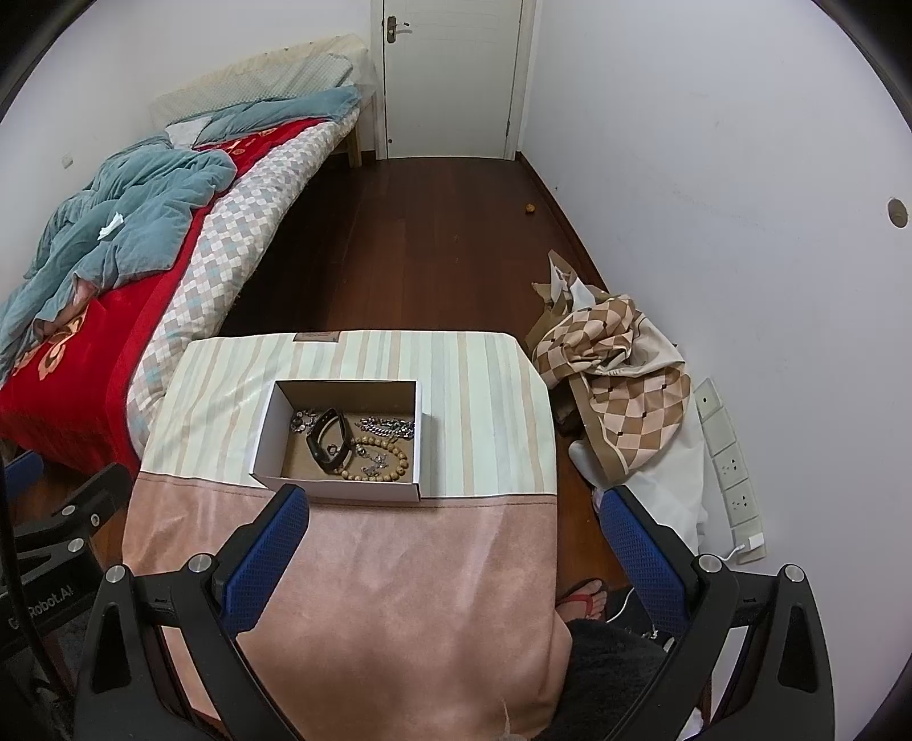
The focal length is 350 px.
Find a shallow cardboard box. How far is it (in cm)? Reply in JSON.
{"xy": [283, 459], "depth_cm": 39.3}
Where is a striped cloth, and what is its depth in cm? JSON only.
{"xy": [489, 431], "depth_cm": 43.0}
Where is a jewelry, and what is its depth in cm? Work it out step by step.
Position in the image: (378, 426)
Endpoints: (358, 424), (414, 430)
Span in pixels = √((414 - 358)² + (430 - 424)²) = 56 px
Actual span ≈ 7.1 cm
Depth = focal length × actual span / span in pixels = 350 × 7.1 / 56 = 44.4 cm
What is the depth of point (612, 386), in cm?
78.7
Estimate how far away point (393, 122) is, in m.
1.73
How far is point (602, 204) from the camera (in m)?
1.10
